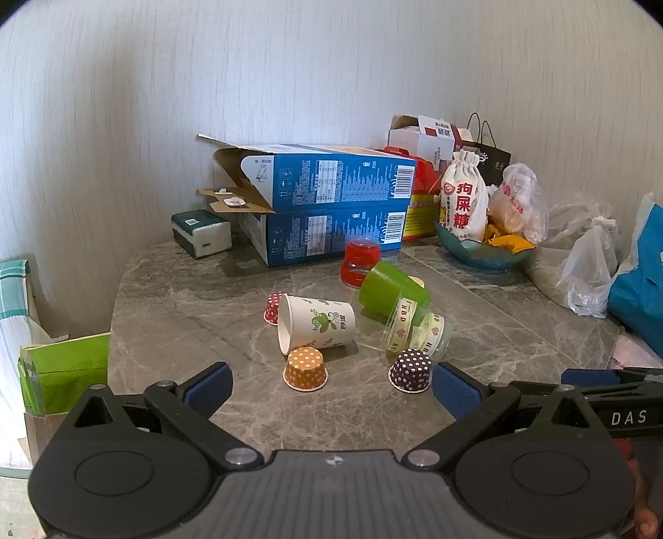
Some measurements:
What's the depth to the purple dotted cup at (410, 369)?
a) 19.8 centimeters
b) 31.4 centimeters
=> b
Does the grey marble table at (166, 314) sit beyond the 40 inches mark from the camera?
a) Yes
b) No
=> b
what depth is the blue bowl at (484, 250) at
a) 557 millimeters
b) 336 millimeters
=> a
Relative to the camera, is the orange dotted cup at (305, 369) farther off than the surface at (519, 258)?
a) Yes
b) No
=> b
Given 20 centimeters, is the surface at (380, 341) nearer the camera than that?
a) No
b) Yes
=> a
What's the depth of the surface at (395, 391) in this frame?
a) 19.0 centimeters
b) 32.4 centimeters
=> b
